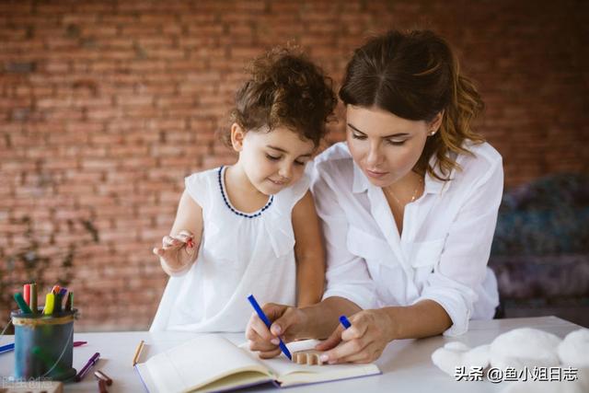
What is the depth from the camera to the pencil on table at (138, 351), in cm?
109.5
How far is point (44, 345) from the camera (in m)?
0.925
